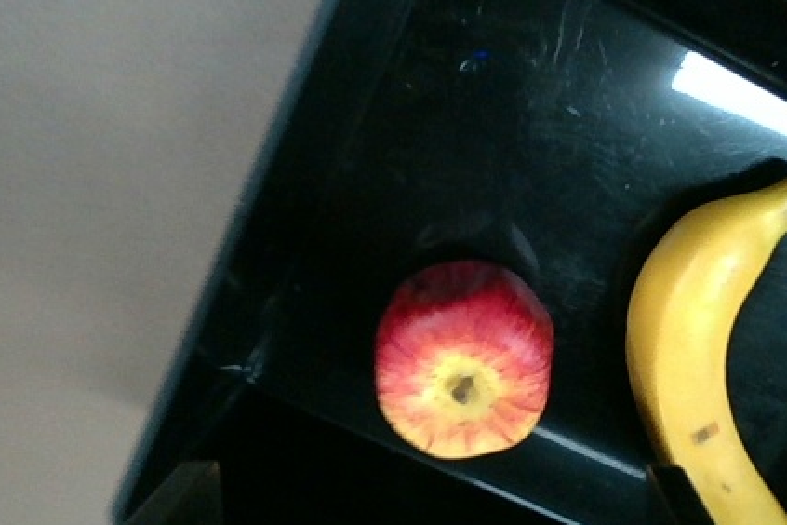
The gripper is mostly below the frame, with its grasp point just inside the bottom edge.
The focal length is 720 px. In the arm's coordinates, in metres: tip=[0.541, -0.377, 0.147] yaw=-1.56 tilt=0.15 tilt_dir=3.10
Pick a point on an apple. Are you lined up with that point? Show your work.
Apple: at (464, 360)
Spot straight below the gripper: (450, 350)
Error right in the picture ≈ 0.005 m
Error up in the picture ≈ -0.004 m
Picture right, in the arm's axes = (cos(yaw), sin(yaw)) = (cos(-1.56), sin(-1.56)) = (0.011, -1.000)
Picture up, in the arm's axes = (-sin(yaw), cos(yaw)) = (1.000, 0.011)
Move = error right × picture right + error up × picture up = 0.005 × (0.011, -1.000) + (-0.004) × (1.000, 0.011) = (-0.004, -0.005) m
Target = tip + move = (0.541, -0.377) + (-0.004, -0.005) = (0.537, -0.382) m
Distance to move = √((-0.004)² + (-0.005)²) = 0.006 m
Lined up (within 0.02 m)? 0.006 < 0.02, so yes
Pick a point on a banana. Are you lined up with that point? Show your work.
Banana: at (696, 356)
Spot straight below the gripper: (450, 350)
Error right in the picture ≈ 0.094 m
Error up in the picture ≈ -0.016 m
Picture right, in the arm's axes = (cos(yaw), sin(yaw)) = (cos(-1.56), sin(-1.56)) = (0.011, -1.000)
Picture up, in the arm's axes = (-sin(yaw), cos(yaw)) = (1.000, 0.011)
Move = error right × picture right + error up × picture up = 0.094 × (0.011, -1.000) + (-0.016) × (1.000, 0.011) = (-0.015, -0.094) m
Target = tip + move = (0.541, -0.377) + (-0.015, -0.094) = (0.526, -0.471) m
Distance to move = √((-0.015)² + (-0.094)²) = 0.095 m
Lined up (within 0.02 m)? 0.095 ≥ 0.02, so no
